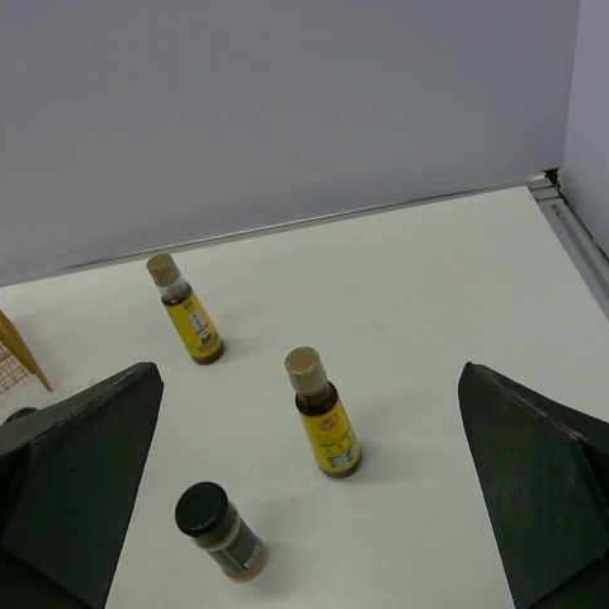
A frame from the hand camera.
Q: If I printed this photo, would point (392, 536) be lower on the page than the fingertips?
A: yes
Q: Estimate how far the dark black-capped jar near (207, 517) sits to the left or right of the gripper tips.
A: left: 7.1 centimeters
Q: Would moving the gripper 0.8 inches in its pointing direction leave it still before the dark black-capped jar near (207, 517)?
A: yes
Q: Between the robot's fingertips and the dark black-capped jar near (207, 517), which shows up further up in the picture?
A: the robot's fingertips
